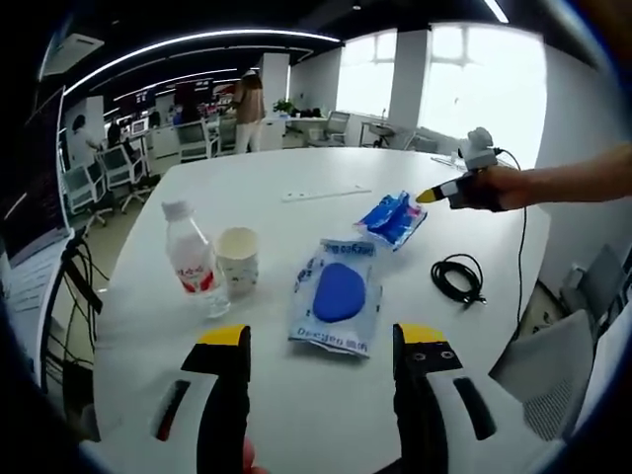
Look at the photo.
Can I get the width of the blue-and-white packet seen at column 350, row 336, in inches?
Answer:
5.0 inches
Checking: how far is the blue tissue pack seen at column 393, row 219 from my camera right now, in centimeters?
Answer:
35.1 centimeters
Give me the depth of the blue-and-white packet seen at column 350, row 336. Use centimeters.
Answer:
24.0 centimeters
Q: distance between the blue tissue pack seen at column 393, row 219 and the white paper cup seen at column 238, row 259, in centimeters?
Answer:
25.9 centimeters
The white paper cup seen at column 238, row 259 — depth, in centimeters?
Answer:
24.4 centimeters
